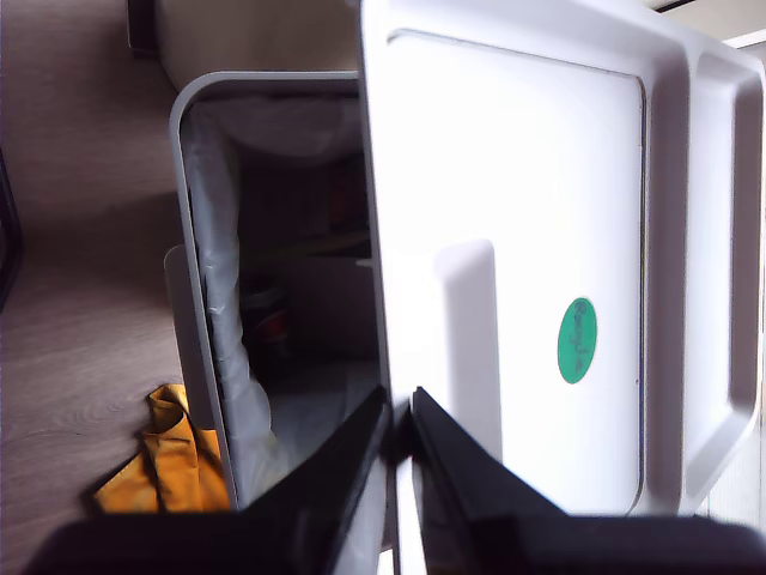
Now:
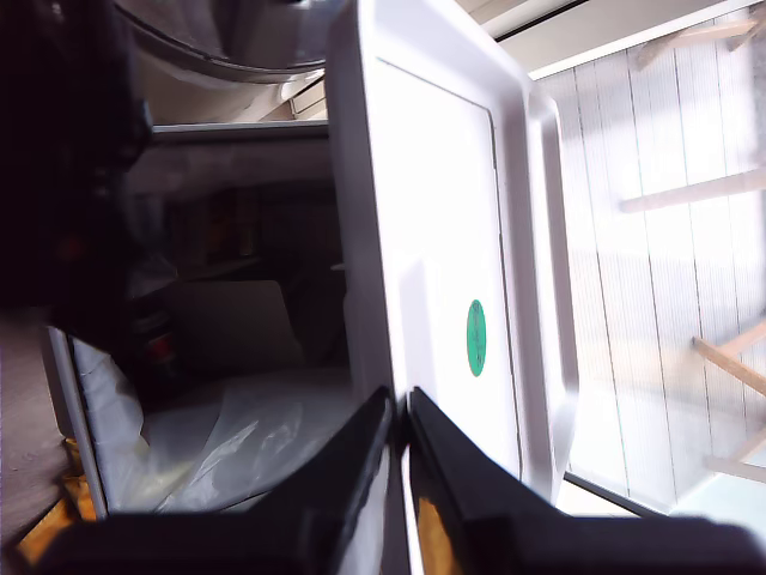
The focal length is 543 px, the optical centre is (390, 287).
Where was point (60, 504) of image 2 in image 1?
[138, 459]
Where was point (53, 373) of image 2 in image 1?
[185, 330]
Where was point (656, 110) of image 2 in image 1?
out of view
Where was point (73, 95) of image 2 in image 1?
moved
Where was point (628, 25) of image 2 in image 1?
out of view
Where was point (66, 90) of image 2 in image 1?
moved
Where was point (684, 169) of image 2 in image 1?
out of view
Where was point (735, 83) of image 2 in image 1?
out of view
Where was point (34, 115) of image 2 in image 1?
moved
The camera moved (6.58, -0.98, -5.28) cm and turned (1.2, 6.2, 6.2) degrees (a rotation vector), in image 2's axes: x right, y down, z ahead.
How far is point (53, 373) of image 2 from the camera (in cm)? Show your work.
In image 1: (185, 330)
Lens distortion: small
Corrected for the turn = (185, 330) rotated by (-1.2, -6.2, -6.2) degrees = (121, 370)
Parallax in x = 121 − 53 = 68 px
Pixels from centre = 121 − 390 = -269 px
Depth = (focal length × move right − pixels from centre × move ahead) ÷ parallax = (543 × 6.58 − (-269) × (-5.28)) ÷ 68 = (3572.94 − 1420.32) ÷ 68 = 2152.62 ÷ 68 = 31.7 cm
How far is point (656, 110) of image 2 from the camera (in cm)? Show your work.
In image 1: out of view, so can't triangulate
Estimated depth ≈ 52.1 cm
